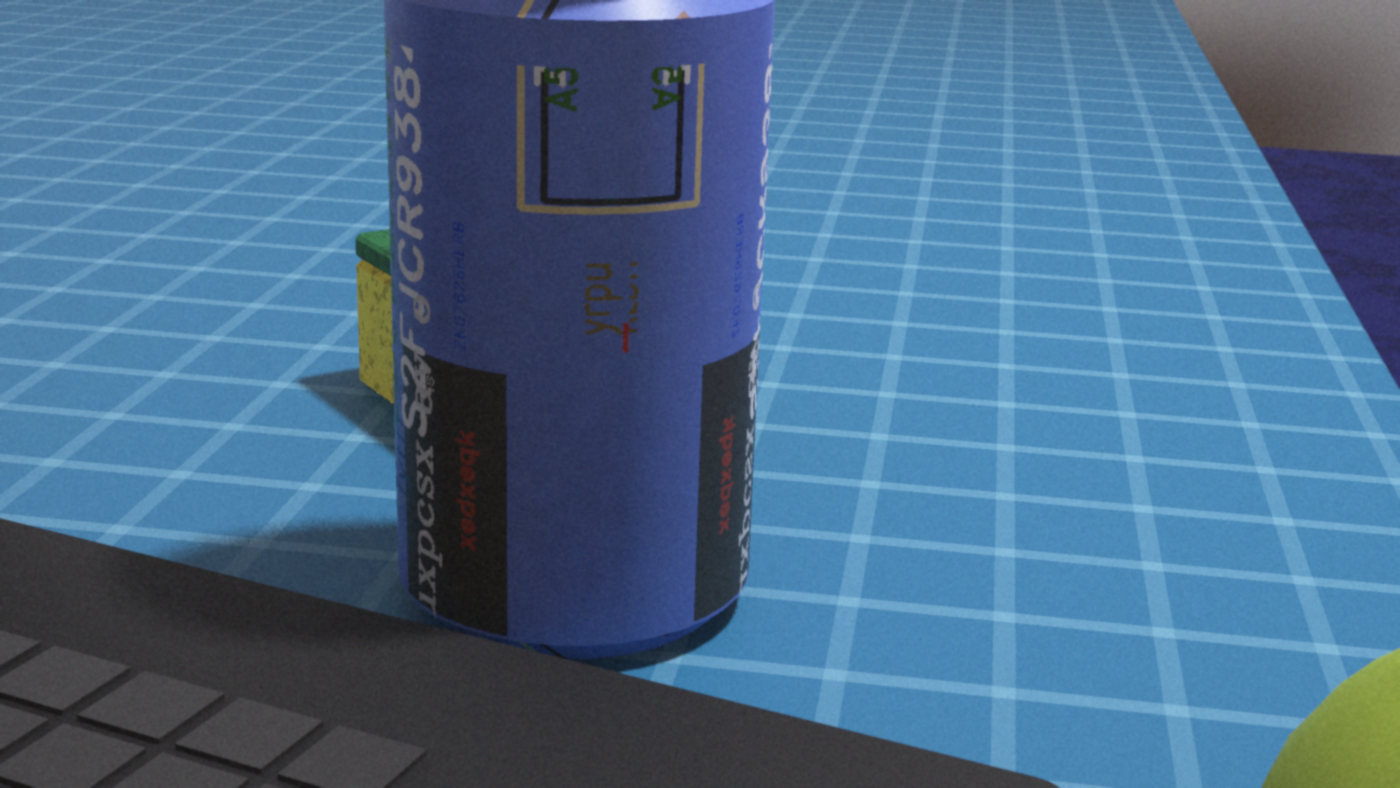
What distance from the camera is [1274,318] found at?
554 mm

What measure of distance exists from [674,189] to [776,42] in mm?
700

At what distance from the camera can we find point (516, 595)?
0.331 m

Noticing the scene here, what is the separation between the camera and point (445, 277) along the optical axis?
0.318 metres

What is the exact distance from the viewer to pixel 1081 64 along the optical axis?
0.958m

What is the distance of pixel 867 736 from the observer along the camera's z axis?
29.6 cm

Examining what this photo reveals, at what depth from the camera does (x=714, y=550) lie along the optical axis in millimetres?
342

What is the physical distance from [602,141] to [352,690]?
3.88 inches

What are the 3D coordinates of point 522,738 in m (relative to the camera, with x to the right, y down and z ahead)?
(-0.028, 0.054, 0.292)

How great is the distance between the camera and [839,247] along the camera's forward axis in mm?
613

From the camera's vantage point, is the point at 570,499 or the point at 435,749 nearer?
the point at 435,749

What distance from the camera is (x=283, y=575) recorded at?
370 mm

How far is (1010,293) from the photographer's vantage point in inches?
22.42

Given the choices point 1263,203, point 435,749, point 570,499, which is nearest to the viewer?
point 435,749

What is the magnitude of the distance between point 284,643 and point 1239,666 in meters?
0.174

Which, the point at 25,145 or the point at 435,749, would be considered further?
the point at 25,145

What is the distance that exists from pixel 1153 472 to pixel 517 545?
0.176 m

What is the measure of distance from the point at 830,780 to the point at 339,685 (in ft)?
0.272

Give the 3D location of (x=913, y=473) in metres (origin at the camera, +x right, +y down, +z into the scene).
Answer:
(0.049, 0.018, 0.431)

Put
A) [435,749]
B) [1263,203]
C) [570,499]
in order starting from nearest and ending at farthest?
1. [435,749]
2. [570,499]
3. [1263,203]

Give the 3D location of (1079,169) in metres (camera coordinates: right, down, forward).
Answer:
(0.149, -0.088, 0.732)

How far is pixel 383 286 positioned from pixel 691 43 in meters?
0.168

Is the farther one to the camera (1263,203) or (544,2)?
(1263,203)
